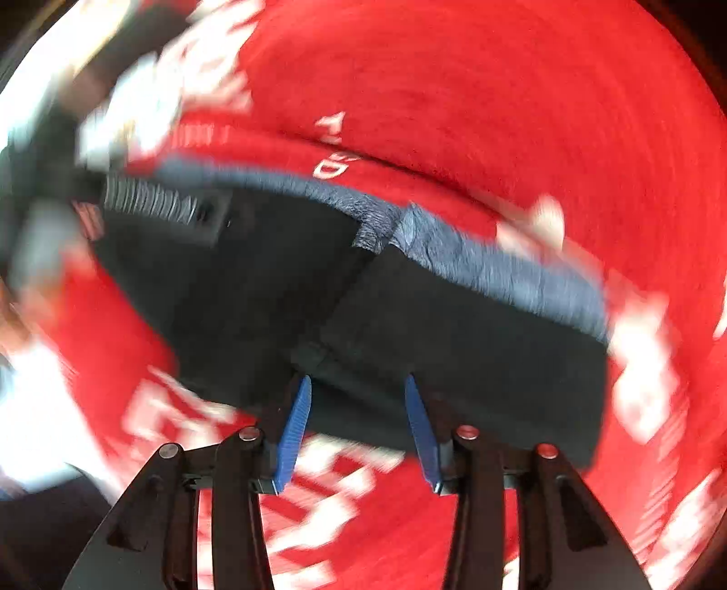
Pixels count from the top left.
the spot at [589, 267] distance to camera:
8.5 inches
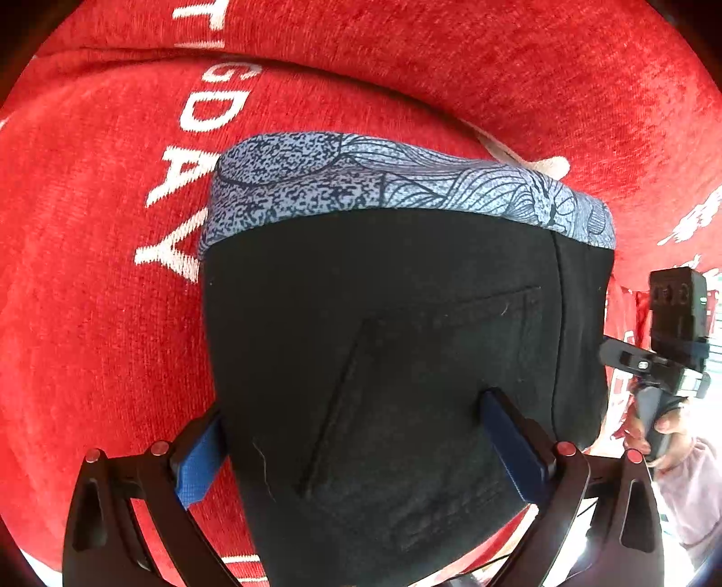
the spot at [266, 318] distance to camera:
3.2 inches
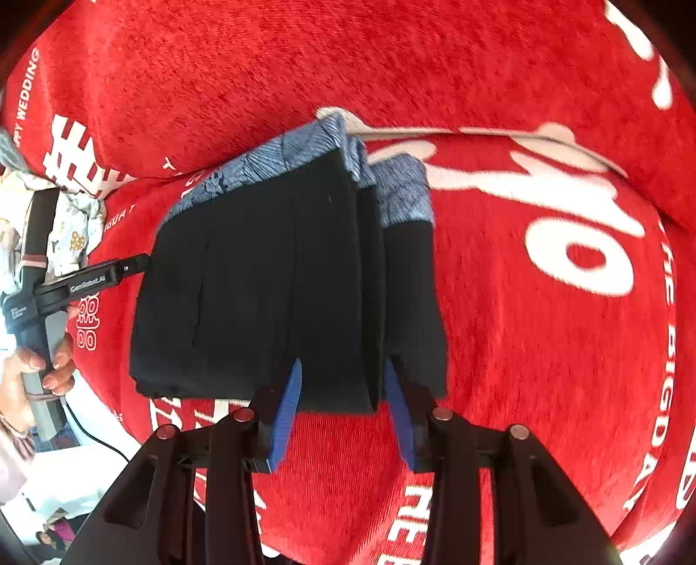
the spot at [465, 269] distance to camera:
7.0 inches
